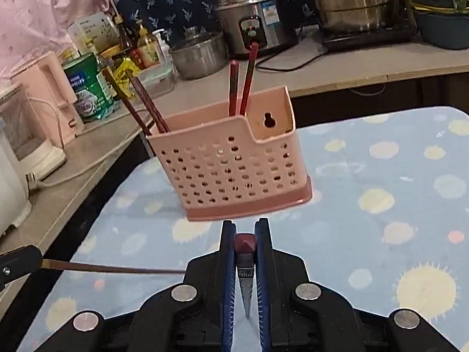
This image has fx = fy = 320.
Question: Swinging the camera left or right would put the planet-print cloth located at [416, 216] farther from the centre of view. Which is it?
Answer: left

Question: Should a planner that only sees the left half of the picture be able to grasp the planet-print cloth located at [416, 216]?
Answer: no

